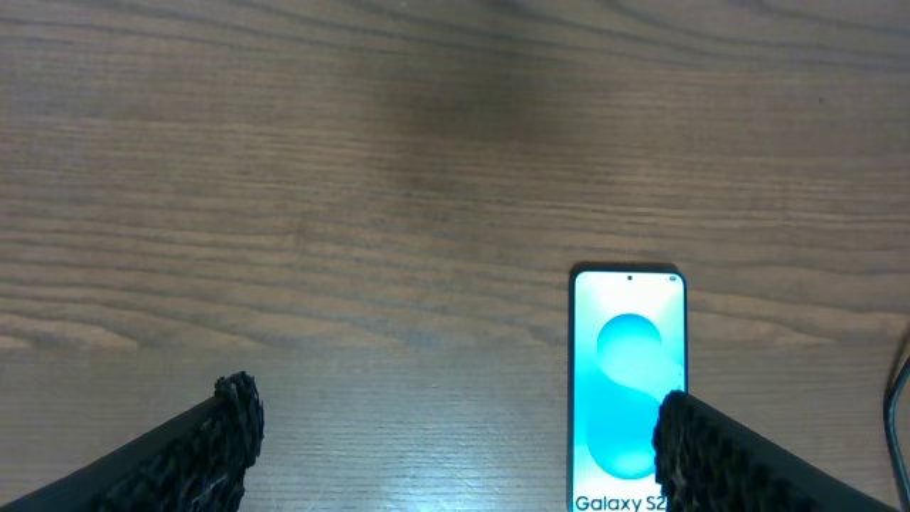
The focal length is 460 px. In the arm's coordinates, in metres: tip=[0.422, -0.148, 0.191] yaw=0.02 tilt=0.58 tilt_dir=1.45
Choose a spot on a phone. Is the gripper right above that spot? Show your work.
Phone: pixel (627, 296)
Spot straight below the gripper: (427, 348)
Gap right in the image ≈ 0.125 m
Gap up in the image ≈ 0.034 m
Image right, in the arm's axes = (cos(yaw), sin(yaw)) = (cos(0.02), sin(0.02)) = (1.000, 0.020)
Image up, in the arm's axes = (-sin(yaw), cos(yaw)) = (-0.020, 1.000)
Move = gap right · image right + gap up · image up = 0.125 · (1.000, 0.020) + 0.034 · (-0.020, 1.000) = (0.124, 0.037) m
Target = tip + move = (0.422, -0.148) + (0.124, 0.037) = (0.546, -0.111) m
Length of the move = √(0.124² + 0.037²) = 0.129 m
Lined up (within 0.02 m)? 0.129 ≥ 0.02, so no
